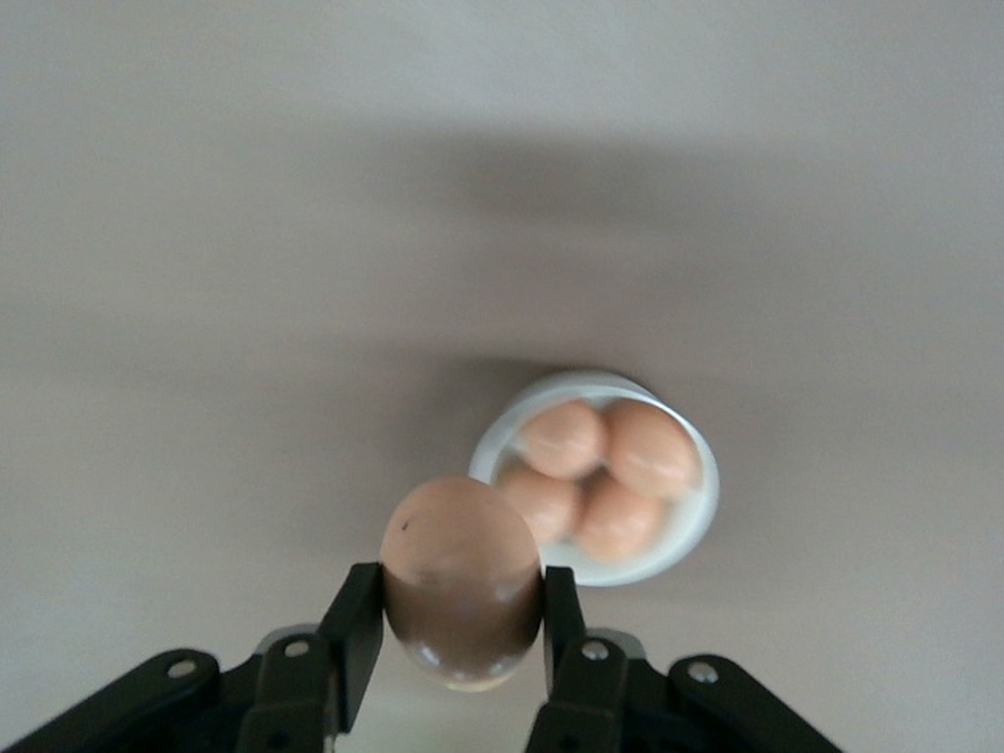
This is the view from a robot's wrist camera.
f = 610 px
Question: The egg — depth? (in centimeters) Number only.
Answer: 14.6

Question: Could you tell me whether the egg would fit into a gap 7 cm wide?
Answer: Yes

